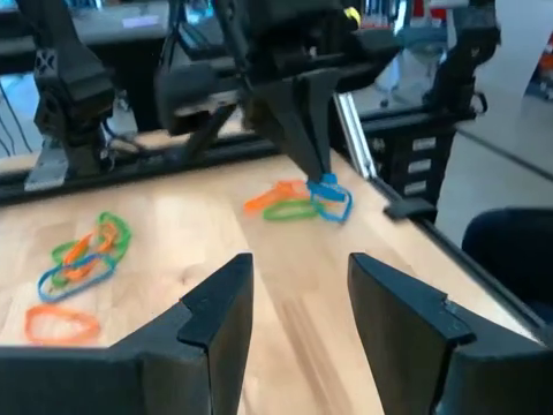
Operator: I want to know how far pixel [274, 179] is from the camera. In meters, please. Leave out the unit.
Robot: 0.519
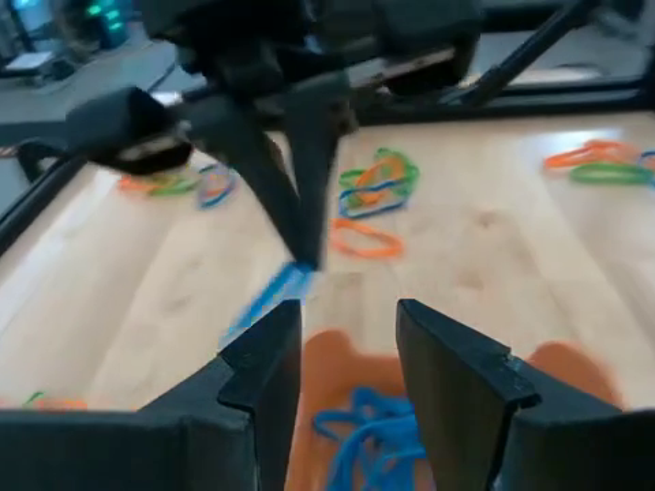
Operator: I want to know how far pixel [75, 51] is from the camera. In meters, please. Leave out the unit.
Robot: 3.842
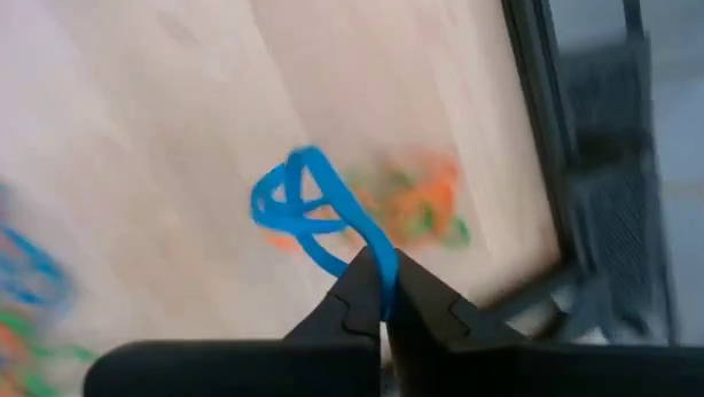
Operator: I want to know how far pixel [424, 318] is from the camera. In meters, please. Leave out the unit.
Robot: 0.068
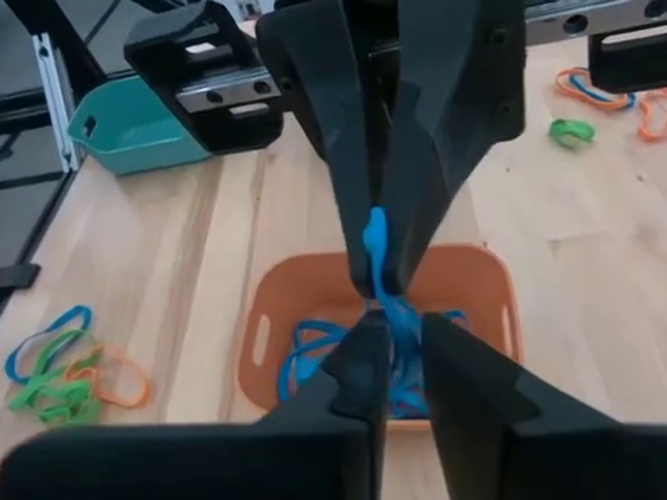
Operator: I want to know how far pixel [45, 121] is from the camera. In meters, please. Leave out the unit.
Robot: 0.608
